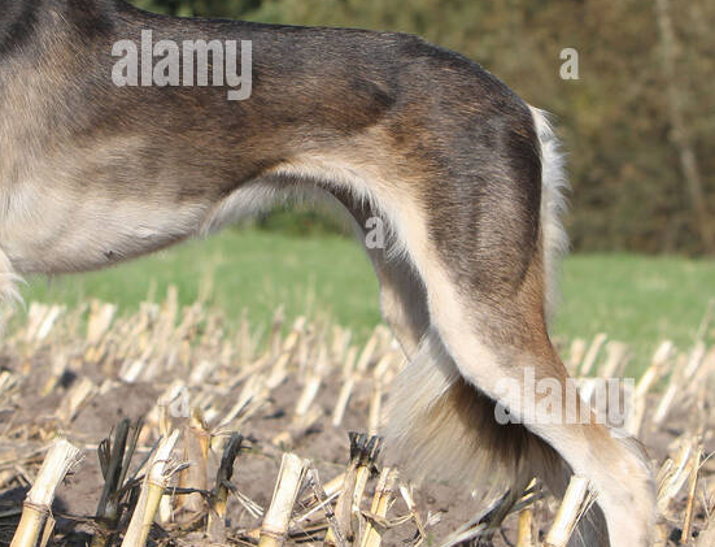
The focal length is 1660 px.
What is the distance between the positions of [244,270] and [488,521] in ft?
49.2

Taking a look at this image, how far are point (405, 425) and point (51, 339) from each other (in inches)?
176

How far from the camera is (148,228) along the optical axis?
18.9ft

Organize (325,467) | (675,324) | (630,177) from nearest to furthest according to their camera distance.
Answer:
(325,467)
(675,324)
(630,177)

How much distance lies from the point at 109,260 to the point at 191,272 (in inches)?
556

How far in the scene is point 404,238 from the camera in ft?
19.0

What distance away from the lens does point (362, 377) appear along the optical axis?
31.9 ft

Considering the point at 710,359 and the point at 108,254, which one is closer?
the point at 108,254

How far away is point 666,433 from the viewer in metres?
9.26

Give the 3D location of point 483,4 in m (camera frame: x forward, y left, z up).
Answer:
(35.43, -2.69, 5.72)

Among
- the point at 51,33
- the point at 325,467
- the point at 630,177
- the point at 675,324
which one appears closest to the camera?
the point at 51,33

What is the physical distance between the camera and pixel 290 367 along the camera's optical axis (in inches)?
396

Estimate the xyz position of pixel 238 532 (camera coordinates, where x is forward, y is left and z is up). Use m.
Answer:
(6.40, 0.46, -0.98)

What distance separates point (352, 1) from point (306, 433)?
88.9ft

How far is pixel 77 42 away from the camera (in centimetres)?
572

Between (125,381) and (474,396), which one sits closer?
(474,396)

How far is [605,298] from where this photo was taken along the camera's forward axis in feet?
65.8

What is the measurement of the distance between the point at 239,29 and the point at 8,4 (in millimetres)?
820

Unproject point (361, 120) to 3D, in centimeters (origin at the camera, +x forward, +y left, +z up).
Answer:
(574, -1, 53)

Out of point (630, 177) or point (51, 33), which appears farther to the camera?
point (630, 177)

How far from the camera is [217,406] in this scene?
8.36 metres

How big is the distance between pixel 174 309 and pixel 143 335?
99 cm

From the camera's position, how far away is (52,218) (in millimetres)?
5646
